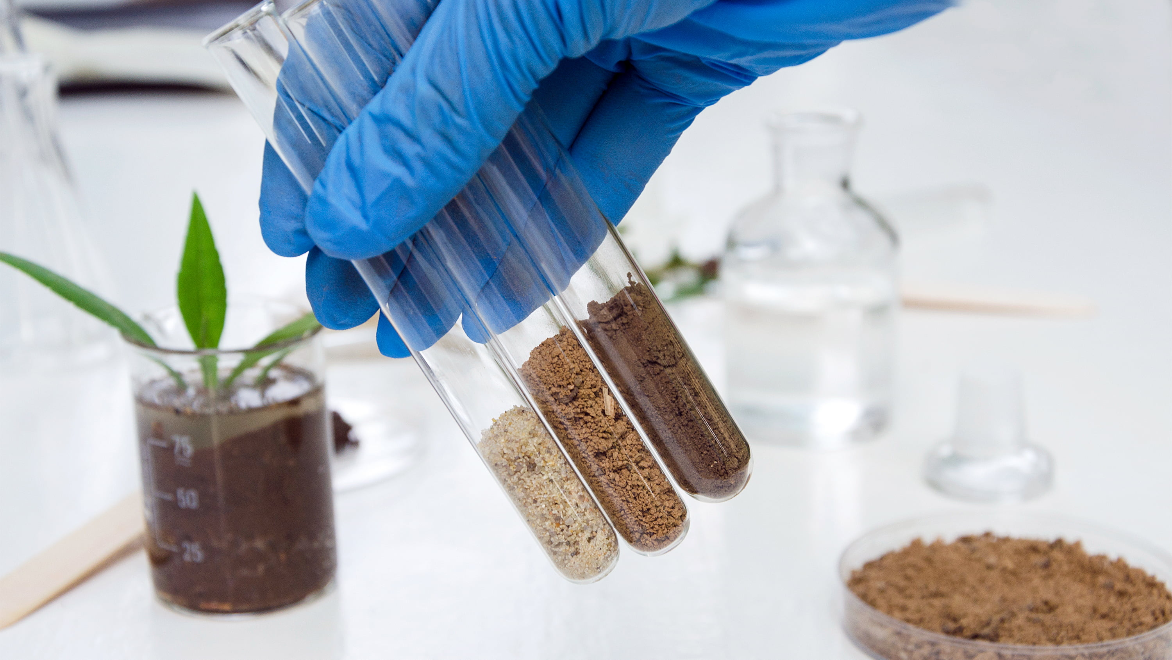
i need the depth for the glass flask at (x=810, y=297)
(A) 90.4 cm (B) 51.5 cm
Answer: (B) 51.5 cm
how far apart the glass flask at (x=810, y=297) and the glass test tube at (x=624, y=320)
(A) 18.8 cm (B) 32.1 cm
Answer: (A) 18.8 cm
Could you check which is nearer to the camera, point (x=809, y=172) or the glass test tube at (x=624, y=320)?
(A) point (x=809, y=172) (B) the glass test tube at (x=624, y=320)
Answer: (B) the glass test tube at (x=624, y=320)
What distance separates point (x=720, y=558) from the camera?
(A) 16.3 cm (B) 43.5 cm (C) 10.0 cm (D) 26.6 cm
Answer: (B) 43.5 cm
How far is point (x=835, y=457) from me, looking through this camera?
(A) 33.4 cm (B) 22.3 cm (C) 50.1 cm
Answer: (C) 50.1 cm
